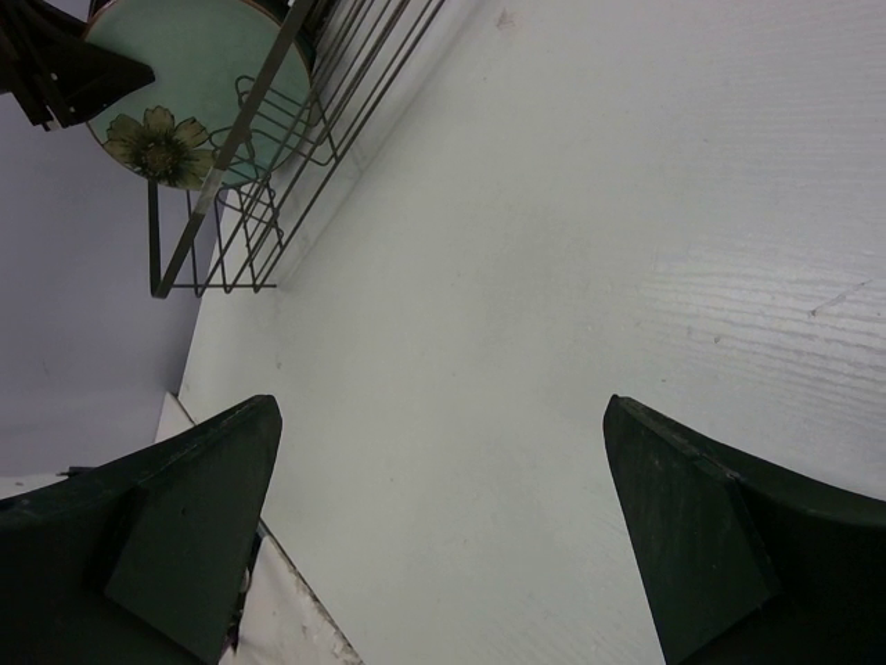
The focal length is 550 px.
Prompt: Teleop check — nudging the hand 0.6m forward, would it still be short of the flowered mint-green plate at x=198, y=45? (Y/N)
Response: N.

Prompt: How far left or right of the fingertips is the flowered mint-green plate (m)?
Response: The off-center distance of the flowered mint-green plate from the gripper centerline is 0.203m to the left.

